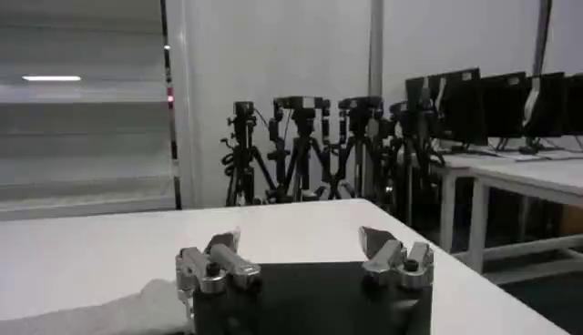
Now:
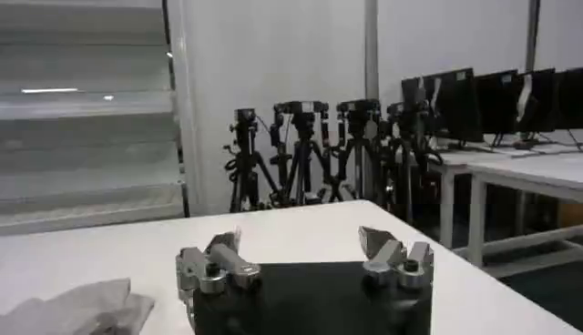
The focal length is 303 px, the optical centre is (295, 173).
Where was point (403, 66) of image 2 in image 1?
[408, 65]
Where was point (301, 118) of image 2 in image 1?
[301, 114]
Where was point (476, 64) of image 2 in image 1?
[483, 65]
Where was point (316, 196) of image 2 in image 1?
[314, 194]
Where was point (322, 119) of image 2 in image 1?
[323, 116]
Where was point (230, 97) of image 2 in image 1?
[230, 90]
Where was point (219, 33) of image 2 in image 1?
[222, 24]
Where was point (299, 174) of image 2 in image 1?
[297, 171]
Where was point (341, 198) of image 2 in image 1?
[339, 197]
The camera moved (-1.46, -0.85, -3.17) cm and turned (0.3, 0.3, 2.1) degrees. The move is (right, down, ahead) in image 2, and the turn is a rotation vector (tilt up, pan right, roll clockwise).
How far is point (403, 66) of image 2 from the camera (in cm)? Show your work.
Match in image 1: (408, 65)
Lens distortion: small
Without the rotation = (408, 65) rotated by (-0.3, -0.3, -2.1) degrees = (402, 63)
Parallax in y = 63 - 66 = -3 px, too small to triangulate
Depth: about 191.1 cm
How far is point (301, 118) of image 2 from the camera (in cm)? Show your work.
Match in image 1: (301, 114)
Lens distortion: small
Without the rotation = (301, 114) rotated by (-0.3, -0.3, -2.1) degrees = (297, 115)
Parallax in x = 297 - 301 = -4 px, too small to triangulate
Depth: about 132.4 cm
